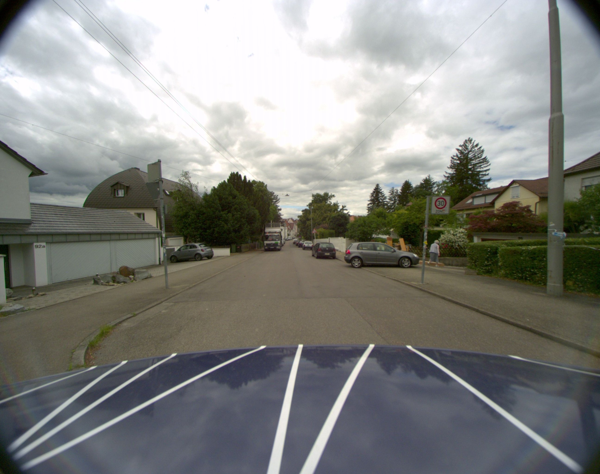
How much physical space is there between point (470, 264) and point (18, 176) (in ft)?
70.9

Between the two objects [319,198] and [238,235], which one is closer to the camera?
[238,235]

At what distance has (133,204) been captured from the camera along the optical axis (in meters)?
24.2

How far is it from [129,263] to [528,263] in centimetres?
2080

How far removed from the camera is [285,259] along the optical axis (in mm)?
18014

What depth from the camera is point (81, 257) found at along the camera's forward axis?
471 inches

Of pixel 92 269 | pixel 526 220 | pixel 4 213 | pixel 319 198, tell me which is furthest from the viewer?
pixel 319 198

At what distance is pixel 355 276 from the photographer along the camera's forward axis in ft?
31.2

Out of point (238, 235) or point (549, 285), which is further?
point (238, 235)

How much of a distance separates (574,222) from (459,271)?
1075 centimetres

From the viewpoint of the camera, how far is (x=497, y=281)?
7437 mm

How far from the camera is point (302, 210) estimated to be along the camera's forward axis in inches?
2200

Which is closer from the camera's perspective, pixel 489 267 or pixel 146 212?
pixel 489 267

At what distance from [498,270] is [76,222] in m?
22.5

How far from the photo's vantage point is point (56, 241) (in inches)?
426

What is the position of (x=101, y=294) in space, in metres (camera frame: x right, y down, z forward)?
(-6.45, 1.77, 6.81)

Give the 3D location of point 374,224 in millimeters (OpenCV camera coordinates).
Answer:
(6650, -1330, 19197)

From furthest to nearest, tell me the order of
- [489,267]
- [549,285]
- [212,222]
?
1. [212,222]
2. [489,267]
3. [549,285]

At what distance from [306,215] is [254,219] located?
108 feet

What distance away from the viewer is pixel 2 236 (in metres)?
9.06

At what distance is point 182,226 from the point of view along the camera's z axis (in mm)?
23418

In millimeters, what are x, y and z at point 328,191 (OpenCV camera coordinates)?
(7822, -13728, 61048)

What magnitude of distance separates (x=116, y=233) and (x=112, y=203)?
1530 centimetres
